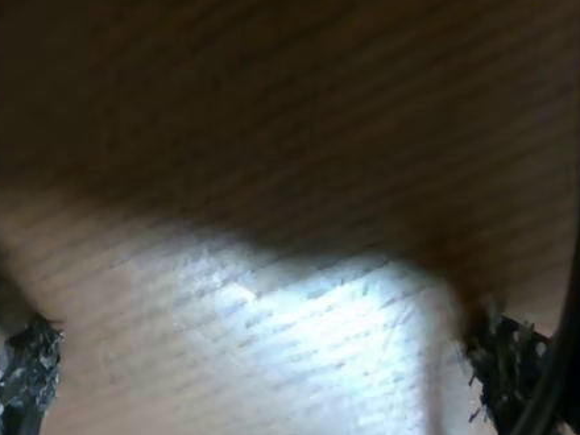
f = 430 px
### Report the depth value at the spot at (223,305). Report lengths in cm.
The spot at (223,305) lies at roughly 9 cm from the camera.

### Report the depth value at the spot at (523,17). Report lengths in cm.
The spot at (523,17) lies at roughly 7 cm from the camera.

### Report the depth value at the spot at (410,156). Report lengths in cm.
The spot at (410,156) lies at roughly 8 cm from the camera.

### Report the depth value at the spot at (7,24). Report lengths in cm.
The spot at (7,24) lies at roughly 6 cm from the camera.

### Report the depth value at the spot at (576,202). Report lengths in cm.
The spot at (576,202) lies at roughly 9 cm from the camera.

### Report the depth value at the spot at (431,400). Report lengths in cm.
The spot at (431,400) lies at roughly 11 cm from the camera.

